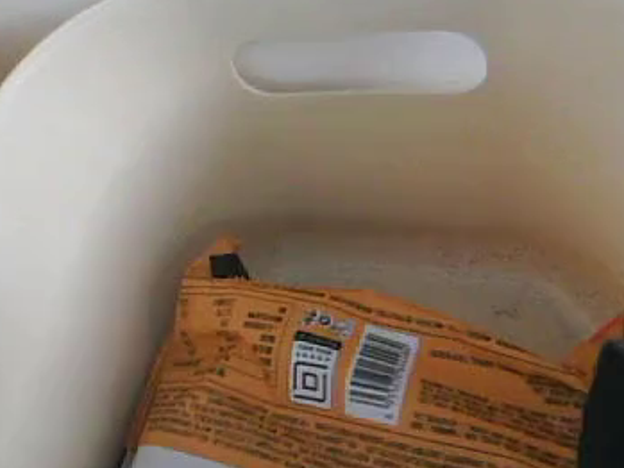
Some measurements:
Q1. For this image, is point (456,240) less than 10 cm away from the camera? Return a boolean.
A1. false

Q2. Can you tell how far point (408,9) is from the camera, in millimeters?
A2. 234 mm

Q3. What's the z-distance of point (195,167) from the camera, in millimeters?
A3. 304 mm

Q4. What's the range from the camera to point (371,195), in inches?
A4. 12.2 in

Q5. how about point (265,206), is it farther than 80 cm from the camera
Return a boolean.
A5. false

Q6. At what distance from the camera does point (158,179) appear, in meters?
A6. 0.299 m

